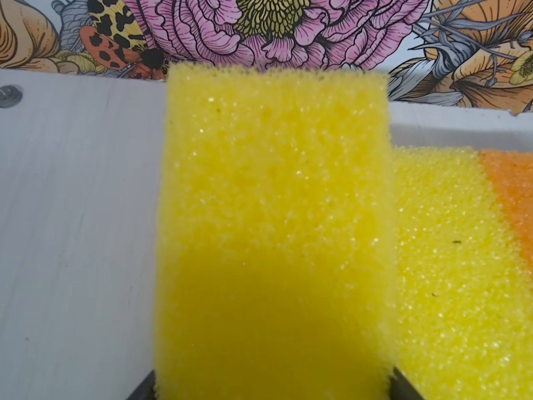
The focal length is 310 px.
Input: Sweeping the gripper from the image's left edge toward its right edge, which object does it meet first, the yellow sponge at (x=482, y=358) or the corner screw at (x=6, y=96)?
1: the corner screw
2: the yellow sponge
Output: 1
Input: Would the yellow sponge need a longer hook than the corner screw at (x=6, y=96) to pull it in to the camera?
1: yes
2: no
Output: 2
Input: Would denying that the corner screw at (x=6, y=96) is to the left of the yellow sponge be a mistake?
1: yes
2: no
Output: 1
